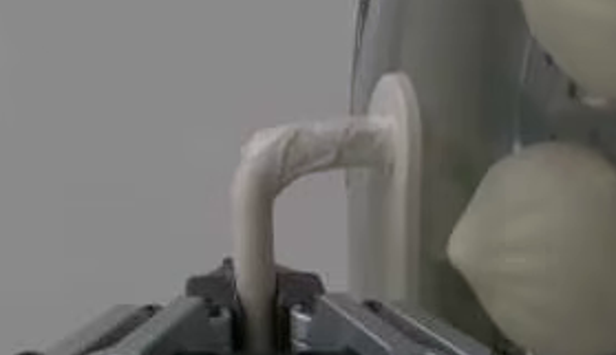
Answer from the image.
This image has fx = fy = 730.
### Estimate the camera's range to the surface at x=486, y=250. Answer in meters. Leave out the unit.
0.257

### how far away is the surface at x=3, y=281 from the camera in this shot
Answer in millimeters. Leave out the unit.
513

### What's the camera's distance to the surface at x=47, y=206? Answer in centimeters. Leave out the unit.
51.5

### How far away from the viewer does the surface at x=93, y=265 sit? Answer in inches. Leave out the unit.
20.7

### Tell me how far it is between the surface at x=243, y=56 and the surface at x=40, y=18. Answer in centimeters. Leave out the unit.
15.2

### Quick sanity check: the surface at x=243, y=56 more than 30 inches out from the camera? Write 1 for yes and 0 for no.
0

